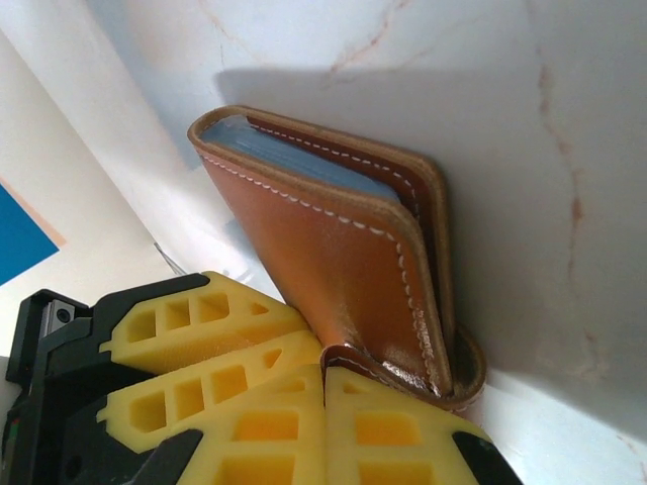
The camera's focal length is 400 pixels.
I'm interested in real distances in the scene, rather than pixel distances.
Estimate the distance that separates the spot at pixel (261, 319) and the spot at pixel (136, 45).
Roughly 10.6 centimetres.
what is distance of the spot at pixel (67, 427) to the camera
Roughly 11.4 centimetres.
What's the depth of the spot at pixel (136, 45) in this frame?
Roughly 14.0 centimetres.
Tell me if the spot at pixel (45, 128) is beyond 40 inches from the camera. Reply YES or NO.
NO.
